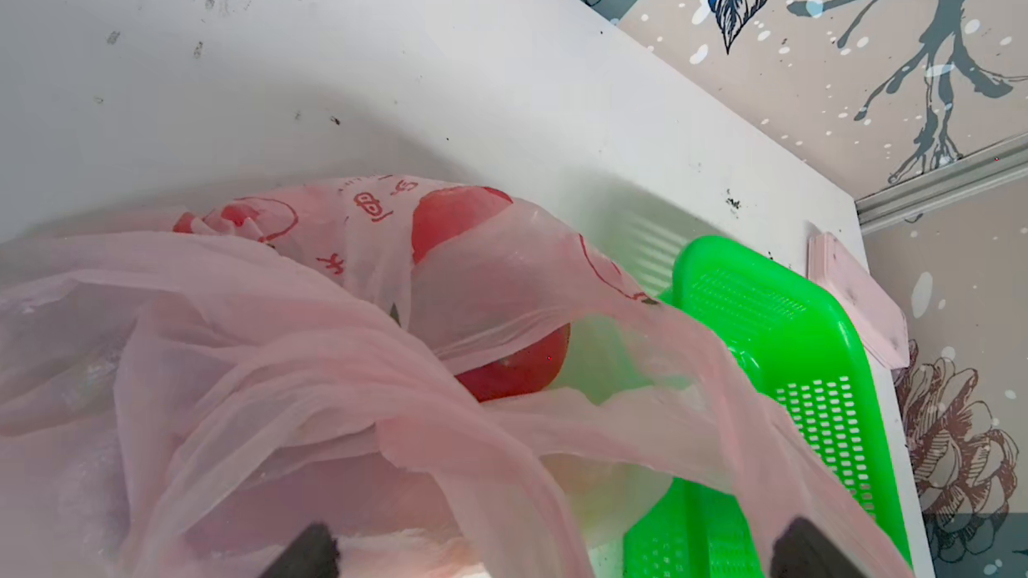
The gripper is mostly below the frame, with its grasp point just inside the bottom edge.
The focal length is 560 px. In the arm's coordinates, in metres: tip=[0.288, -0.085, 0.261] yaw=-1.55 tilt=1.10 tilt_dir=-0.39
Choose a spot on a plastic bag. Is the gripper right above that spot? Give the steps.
Plastic bag: pixel (105, 386)
Going straight down, the gripper lands at: (221, 552)
Offset right in the picture ≈ -0.065 m
Offset up in the picture ≈ 0.055 m
Picture right, in the arm's axes = (cos(yaw), sin(yaw)) = (cos(-1.55), sin(-1.55)) = (0.021, -1.000)
Picture up, in the arm's axes = (-sin(yaw), cos(yaw)) = (1.000, 0.021)
Move = offset right × picture right + offset up × picture up = -0.065 × (0.021, -1.000) + 0.055 × (1.000, 0.021) = (0.054, 0.066) m
Target = tip + move = (0.288, -0.085) + (0.054, 0.066) = (0.342, -0.019) m
Distance to move = √(0.054² + 0.066²) = 0.085 m
Lined up (within 0.02 m)? 0.085 ≥ 0.02, so no
